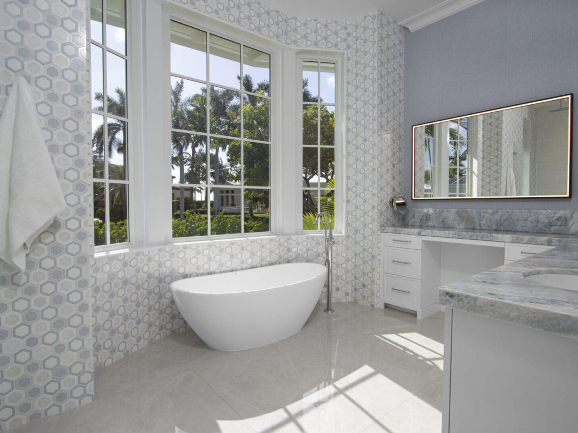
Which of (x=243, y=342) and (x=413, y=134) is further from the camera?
(x=413, y=134)

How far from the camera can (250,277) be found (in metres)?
2.82

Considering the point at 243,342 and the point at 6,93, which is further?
the point at 243,342

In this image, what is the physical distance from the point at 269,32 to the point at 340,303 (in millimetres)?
2803

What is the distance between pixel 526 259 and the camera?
1.14 m

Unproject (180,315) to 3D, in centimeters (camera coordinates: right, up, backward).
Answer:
(-90, -82, -264)

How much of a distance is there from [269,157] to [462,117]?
73.4 inches

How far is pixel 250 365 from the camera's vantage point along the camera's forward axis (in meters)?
2.11

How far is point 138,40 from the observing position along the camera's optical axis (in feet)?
7.95

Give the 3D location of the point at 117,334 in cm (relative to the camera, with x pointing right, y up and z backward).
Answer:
(-116, -81, -218)

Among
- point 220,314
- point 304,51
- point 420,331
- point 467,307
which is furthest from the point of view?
point 304,51

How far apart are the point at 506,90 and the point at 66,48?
3179 mm

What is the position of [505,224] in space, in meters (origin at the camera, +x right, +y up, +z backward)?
(1.85, -0.07, -2.71)

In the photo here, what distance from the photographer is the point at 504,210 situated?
272cm

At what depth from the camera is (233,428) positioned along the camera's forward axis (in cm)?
152

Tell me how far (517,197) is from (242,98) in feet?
8.49

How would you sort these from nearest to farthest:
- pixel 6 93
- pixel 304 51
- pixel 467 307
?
pixel 467 307 → pixel 6 93 → pixel 304 51

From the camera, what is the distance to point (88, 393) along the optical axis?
5.65 ft

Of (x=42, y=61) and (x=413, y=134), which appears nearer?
(x=42, y=61)

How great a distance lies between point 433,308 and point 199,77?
306 cm

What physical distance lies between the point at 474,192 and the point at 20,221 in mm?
3255

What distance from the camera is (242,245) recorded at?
113 inches

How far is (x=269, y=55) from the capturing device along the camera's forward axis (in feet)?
10.7
